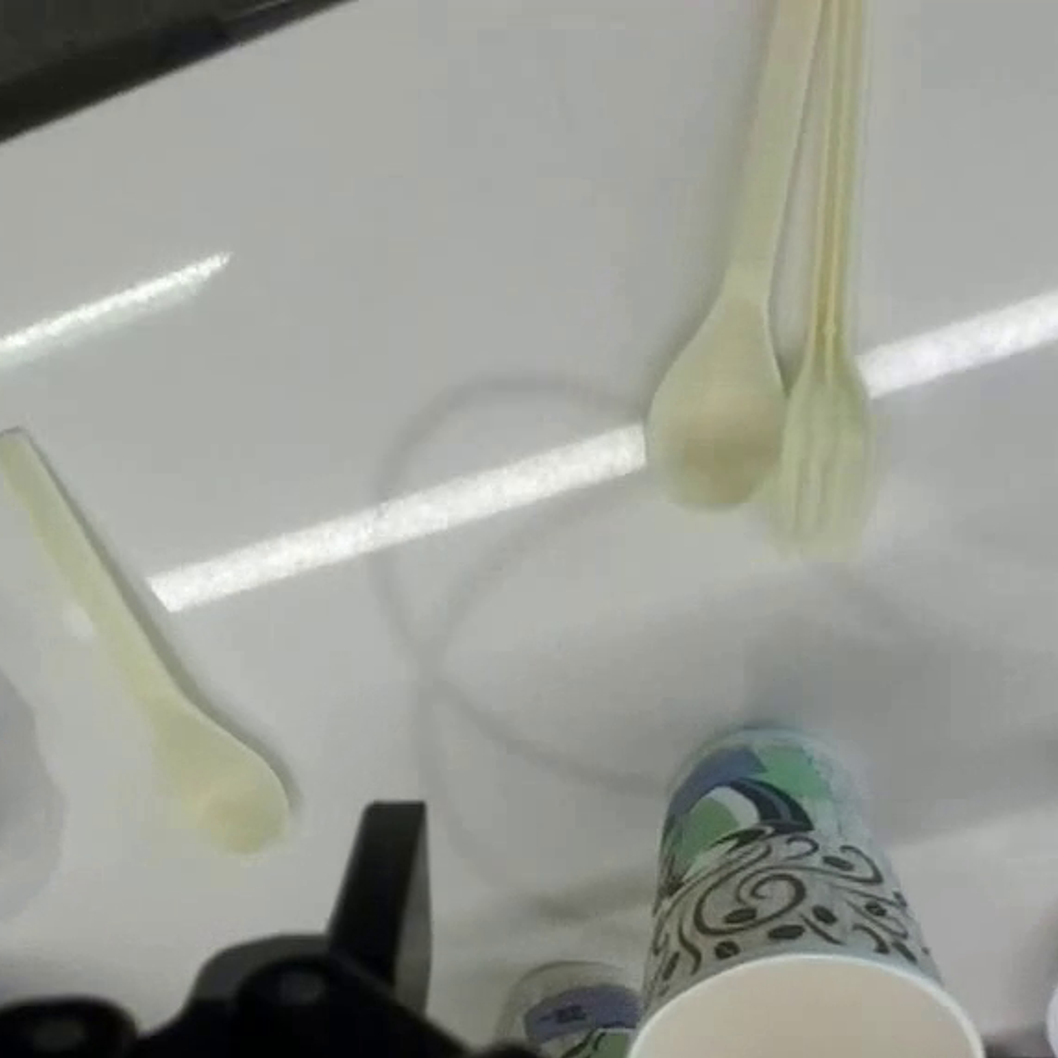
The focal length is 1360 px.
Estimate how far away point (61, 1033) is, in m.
0.107
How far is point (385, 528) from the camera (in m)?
0.384
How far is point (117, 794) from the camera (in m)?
0.439
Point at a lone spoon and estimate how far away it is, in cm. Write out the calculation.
Location: (148, 685)
Edges: (28, 520), (265, 844)
Size in the image = sqrt((265 - 28)^2 + (844 - 520)^2) = 401 px
Real size: about 12.3 cm
Depth = focal length * real size / size in the image = 1360 * 12.3 / 401 = 41.7 cm
